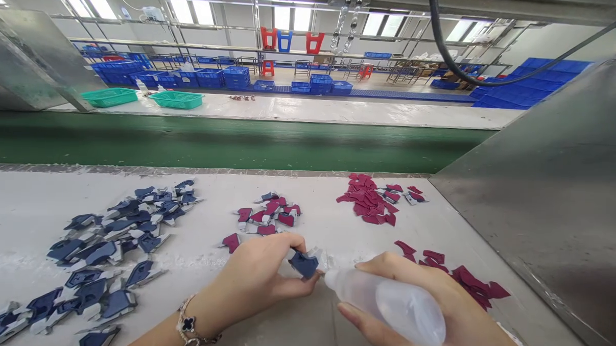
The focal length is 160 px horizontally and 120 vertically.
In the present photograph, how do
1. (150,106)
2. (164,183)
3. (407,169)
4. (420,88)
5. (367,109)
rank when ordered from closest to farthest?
(164,183), (407,169), (150,106), (367,109), (420,88)

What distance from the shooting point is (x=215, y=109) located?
745 millimetres

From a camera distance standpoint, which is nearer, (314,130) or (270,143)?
(270,143)

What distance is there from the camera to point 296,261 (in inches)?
7.86

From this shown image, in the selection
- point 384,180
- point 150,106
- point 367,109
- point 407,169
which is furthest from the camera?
point 367,109

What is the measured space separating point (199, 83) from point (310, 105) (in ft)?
11.85

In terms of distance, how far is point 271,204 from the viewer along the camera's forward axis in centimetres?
33.6

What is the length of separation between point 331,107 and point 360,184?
742 mm

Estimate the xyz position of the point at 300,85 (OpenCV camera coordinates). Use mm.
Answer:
(-173, -2572, 3391)

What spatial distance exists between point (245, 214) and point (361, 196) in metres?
0.28

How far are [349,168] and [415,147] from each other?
357mm

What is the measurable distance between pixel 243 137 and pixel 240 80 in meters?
3.26

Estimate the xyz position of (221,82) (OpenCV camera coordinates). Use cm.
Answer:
(-179.5, -250.3, 299.5)

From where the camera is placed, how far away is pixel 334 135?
67.3cm

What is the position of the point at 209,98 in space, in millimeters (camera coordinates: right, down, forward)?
(-585, -582, 848)

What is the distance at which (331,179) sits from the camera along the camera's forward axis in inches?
18.03

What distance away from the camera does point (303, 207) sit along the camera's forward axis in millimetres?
375

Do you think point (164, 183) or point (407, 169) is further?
point (407, 169)

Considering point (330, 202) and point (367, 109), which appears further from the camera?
point (367, 109)

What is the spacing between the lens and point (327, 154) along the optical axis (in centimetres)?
55.3

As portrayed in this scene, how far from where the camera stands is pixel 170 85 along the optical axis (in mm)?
2889

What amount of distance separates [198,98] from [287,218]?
0.89 metres

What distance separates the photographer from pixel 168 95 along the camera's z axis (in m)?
0.73
